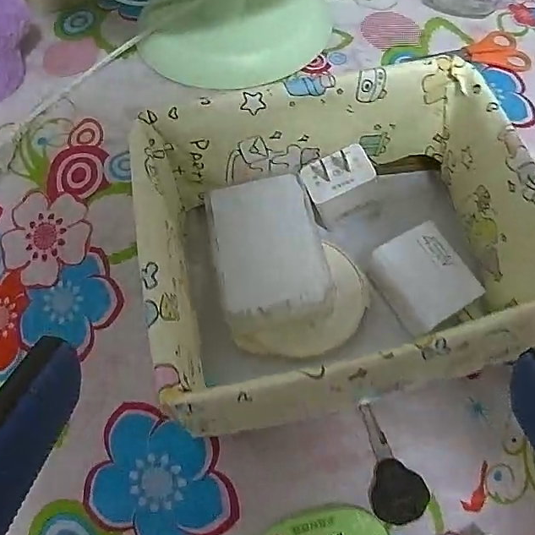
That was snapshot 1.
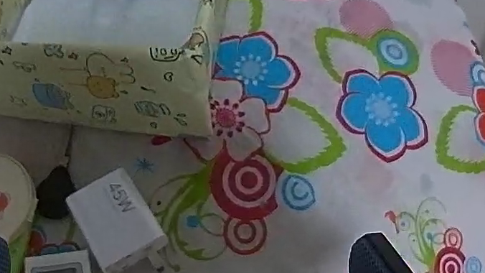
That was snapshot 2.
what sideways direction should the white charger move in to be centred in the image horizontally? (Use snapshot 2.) right
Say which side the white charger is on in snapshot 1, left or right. right
